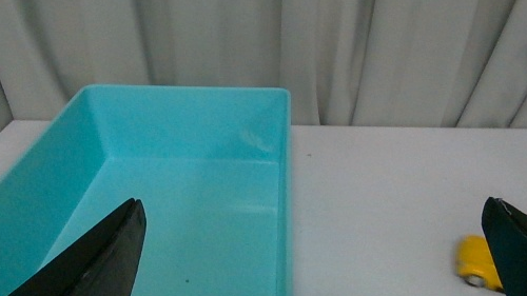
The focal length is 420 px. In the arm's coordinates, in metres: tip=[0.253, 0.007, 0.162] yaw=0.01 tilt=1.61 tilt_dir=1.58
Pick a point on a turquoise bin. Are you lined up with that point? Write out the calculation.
Turquoise bin: at (202, 154)
Spot straight below the gripper: below the image
Error right in the image ≈ -0.082 m
Error up in the image ≈ 0.350 m
Image right, in the arm's axes = (cos(yaw), sin(yaw)) = (cos(0.01), sin(0.01)) = (1.000, 0.010)
Image up, in the arm's axes = (-sin(yaw), cos(yaw)) = (-0.010, 1.000)
Move = error right * image right + error up * image up = -0.082 * (1.000, 0.010) + 0.350 * (-0.010, 1.000) = (-0.086, 0.349) m
Goal = tip + move = (0.253, 0.007) + (-0.086, 0.349) = (0.167, 0.356) m
Length of the move = sqrt((-0.086)^2 + 0.349^2) = 0.359 m
Lined up (within 0.02 m)? 0.359 >= 0.02, so no
